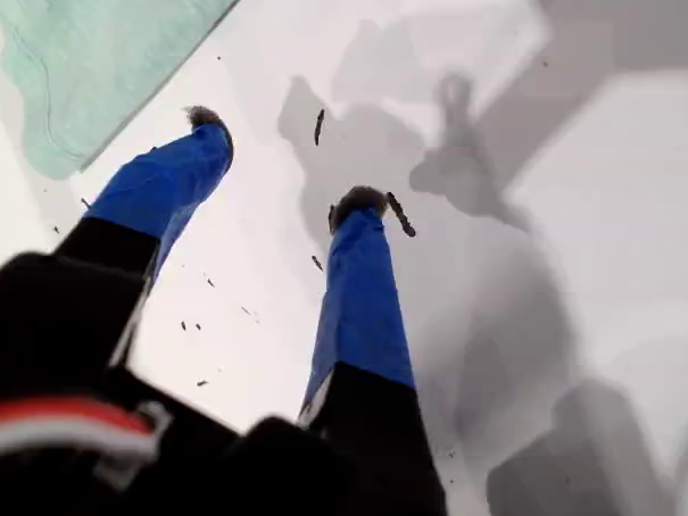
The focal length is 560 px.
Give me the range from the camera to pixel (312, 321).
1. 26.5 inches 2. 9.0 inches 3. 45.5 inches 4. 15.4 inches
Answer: 2.
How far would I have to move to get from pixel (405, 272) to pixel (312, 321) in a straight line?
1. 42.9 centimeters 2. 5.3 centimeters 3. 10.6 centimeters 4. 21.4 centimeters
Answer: 2.
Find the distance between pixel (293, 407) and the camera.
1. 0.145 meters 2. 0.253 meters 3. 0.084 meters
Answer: 2.
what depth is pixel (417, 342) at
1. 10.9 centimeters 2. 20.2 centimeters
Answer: 2.
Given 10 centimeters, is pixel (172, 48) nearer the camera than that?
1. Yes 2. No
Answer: 2.
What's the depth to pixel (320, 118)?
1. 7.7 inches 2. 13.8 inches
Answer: 1.
